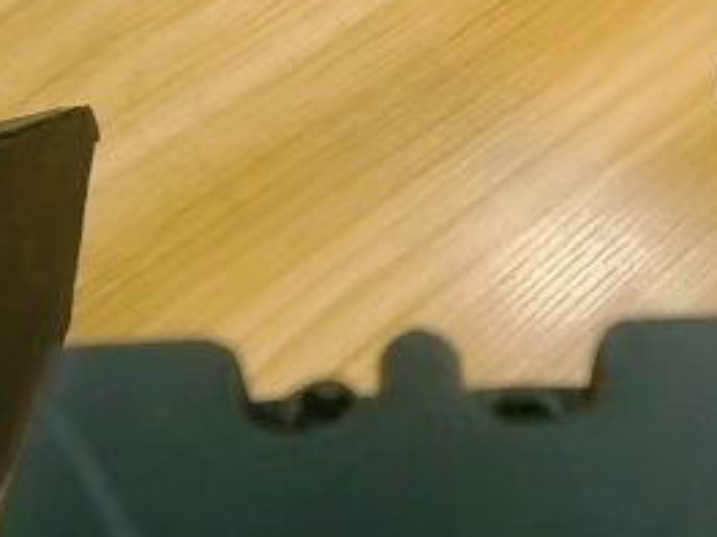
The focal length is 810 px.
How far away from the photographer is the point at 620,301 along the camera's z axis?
33.5 cm

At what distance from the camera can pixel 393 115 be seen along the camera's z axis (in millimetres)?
342

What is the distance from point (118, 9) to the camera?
1.120 feet

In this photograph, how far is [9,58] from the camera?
332mm

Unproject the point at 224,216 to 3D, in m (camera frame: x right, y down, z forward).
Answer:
(-0.053, -0.021, 0.326)

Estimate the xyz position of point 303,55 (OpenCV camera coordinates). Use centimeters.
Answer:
(-2.4, -9.2, 34.4)

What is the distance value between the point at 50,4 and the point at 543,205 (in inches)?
8.92

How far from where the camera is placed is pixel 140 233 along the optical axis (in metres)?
0.321

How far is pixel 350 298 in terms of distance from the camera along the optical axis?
0.323 metres

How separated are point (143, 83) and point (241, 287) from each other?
96 mm

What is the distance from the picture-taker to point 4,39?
1.095 feet

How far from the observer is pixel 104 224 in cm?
32.2

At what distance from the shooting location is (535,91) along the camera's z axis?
0.351 m

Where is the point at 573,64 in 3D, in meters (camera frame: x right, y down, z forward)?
(0.098, -0.093, 0.356)
